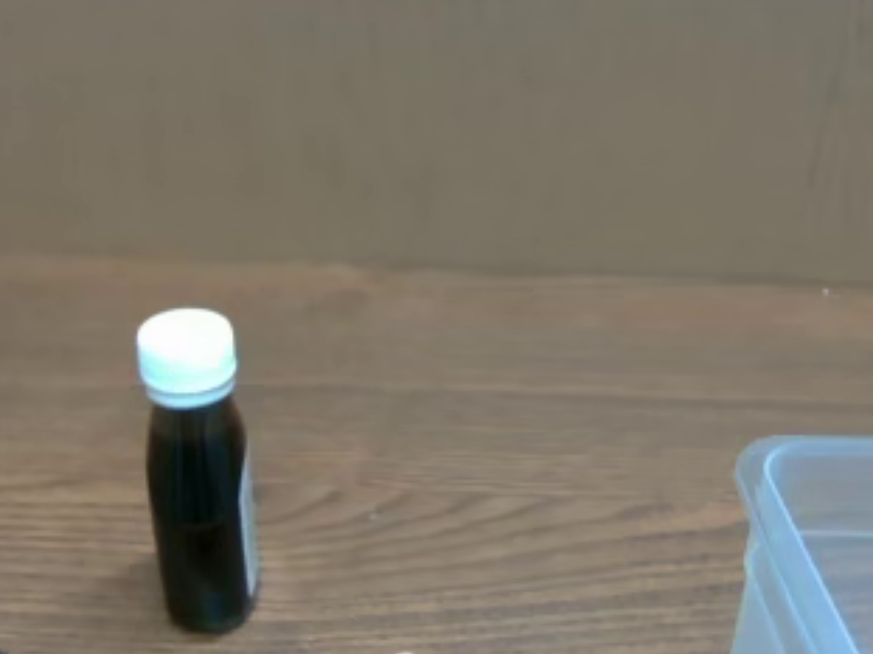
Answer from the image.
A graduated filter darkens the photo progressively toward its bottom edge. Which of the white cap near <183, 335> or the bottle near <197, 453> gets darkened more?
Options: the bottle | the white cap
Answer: the bottle
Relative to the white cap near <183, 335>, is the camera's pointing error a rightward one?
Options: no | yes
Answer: yes
